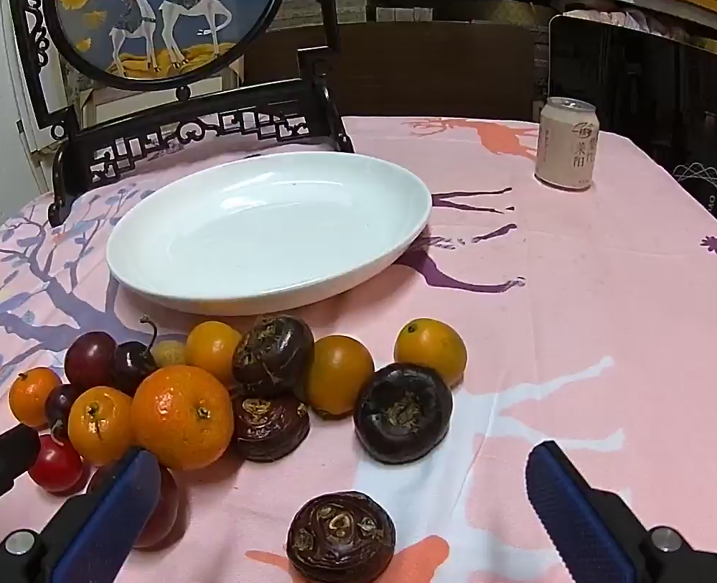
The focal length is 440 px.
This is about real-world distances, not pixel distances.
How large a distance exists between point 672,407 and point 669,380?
0.021m

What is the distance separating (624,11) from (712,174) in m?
0.515

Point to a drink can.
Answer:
(567,142)

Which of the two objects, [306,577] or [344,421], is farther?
[344,421]

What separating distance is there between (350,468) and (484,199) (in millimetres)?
294

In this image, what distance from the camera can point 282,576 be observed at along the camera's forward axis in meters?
0.144

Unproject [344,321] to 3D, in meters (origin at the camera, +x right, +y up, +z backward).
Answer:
(-0.008, -0.018, -0.269)

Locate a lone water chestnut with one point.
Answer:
[341, 540]

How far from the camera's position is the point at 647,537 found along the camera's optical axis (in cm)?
6.1

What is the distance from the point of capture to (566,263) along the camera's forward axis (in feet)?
0.992

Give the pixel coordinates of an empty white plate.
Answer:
(179, 284)

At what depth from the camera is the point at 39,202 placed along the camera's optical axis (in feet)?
1.684

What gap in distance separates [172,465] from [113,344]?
0.101 m

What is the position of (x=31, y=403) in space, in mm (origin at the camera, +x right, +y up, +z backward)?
(-183, -60, -192)

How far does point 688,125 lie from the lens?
93.0 cm

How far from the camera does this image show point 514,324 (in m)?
0.255

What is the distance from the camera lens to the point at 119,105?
124.8 centimetres

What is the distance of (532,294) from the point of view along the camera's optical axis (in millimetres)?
277

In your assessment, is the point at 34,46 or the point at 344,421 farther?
the point at 34,46

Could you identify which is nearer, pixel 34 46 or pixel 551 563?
pixel 551 563
